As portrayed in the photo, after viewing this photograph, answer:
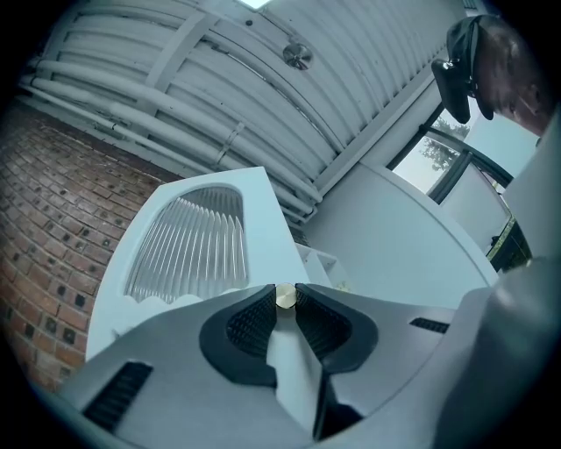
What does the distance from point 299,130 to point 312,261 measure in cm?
124.8

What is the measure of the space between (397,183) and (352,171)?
1.706 ft

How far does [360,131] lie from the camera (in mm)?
1241

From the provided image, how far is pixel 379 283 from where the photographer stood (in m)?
0.821

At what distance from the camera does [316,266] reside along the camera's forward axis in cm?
63.9

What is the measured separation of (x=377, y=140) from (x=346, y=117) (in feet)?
1.432

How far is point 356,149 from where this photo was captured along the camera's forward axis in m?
1.246

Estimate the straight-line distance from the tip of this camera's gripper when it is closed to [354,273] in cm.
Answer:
114.4

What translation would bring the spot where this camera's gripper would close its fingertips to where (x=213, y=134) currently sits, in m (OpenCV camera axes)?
(-0.448, -0.620, 0.604)

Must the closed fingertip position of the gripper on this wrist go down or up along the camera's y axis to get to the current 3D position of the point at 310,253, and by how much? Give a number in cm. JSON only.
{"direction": "down", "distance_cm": 11.6}

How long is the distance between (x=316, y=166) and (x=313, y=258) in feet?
4.018

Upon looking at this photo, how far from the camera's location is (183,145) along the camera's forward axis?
679 millimetres

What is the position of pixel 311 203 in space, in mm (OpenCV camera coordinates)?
(326, -200, 1390)

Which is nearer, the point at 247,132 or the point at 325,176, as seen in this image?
the point at 247,132

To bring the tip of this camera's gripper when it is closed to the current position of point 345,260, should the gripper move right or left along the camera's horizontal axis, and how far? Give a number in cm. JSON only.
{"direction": "right", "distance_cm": 57.3}

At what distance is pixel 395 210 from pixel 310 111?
1.189m

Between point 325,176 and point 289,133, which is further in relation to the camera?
point 325,176

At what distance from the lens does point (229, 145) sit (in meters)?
0.799

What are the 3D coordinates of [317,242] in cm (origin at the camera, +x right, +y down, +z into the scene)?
(39.7, 22.7, 140.2)

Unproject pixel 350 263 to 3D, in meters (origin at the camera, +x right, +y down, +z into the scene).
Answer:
(0.606, 0.369, 1.058)

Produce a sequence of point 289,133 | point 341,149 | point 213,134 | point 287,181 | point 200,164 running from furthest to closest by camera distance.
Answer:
point 341,149 → point 289,133 → point 287,181 → point 200,164 → point 213,134

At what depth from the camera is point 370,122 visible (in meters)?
1.157

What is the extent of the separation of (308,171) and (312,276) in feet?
4.168

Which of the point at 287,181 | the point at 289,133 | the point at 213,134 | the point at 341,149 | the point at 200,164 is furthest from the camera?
the point at 341,149

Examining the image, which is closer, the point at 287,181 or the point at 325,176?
the point at 287,181

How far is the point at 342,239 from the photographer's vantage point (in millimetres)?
1197

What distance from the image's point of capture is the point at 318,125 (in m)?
1.174
